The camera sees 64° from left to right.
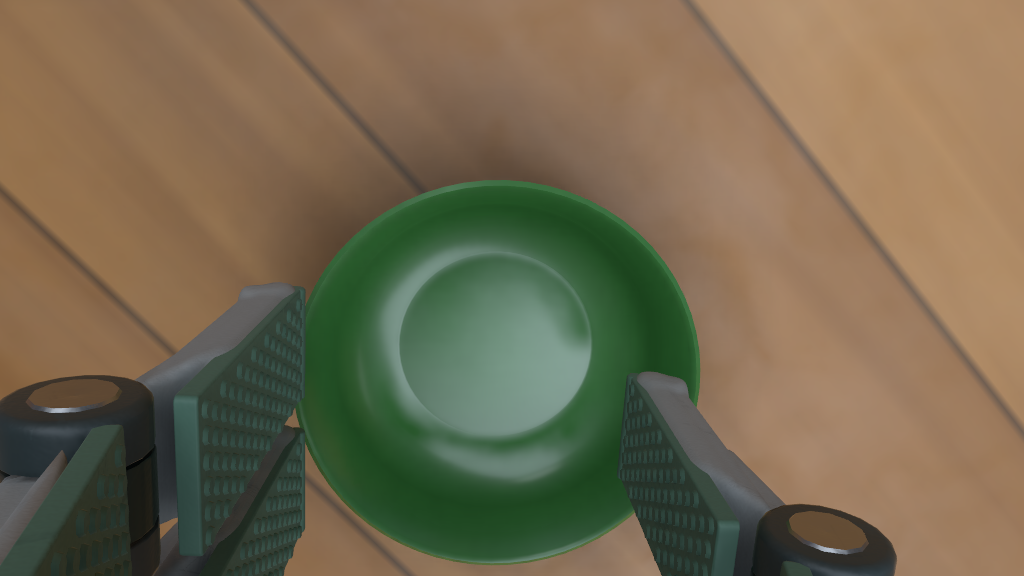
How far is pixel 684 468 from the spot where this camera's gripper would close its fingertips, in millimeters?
48

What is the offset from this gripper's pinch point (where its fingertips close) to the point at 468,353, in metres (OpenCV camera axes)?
(-0.003, -0.016, 0.072)

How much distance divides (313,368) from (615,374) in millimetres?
87

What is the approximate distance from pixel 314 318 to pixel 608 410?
0.300ft

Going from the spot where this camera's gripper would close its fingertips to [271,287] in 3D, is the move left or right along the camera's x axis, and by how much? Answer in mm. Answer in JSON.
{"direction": "left", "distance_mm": 41}

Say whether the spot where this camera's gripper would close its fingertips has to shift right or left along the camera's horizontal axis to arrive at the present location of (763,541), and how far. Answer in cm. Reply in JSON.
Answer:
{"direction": "right", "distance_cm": 4.8}

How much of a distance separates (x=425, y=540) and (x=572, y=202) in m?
0.10

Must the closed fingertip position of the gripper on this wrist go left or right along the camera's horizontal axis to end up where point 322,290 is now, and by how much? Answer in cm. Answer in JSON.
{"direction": "left", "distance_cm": 3.7}

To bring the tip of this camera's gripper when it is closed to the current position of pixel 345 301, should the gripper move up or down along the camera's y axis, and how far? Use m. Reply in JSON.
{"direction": "up", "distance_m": 0.032}

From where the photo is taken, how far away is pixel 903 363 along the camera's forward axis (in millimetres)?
258

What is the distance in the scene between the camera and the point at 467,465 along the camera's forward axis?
24.8 centimetres

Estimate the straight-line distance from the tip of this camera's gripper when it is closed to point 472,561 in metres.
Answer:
0.07

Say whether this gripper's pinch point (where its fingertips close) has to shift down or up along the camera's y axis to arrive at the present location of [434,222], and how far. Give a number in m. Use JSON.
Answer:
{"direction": "up", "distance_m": 0.054}

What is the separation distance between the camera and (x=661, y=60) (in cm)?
23.3

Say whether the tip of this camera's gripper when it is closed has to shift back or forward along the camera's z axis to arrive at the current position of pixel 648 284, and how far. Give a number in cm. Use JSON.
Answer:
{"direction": "forward", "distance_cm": 4.8}

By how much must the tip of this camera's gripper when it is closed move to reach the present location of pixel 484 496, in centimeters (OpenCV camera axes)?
(0.2, 2.6, 7.2)

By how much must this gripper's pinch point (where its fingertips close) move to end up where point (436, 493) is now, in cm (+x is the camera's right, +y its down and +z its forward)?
(-1.2, 2.4, 6.9)

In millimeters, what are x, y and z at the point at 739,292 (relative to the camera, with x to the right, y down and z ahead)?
(69, 1, 250)

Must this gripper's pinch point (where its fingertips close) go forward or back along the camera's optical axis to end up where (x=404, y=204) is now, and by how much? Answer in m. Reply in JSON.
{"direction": "forward", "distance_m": 0.029}

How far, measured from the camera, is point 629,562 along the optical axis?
10.68 inches
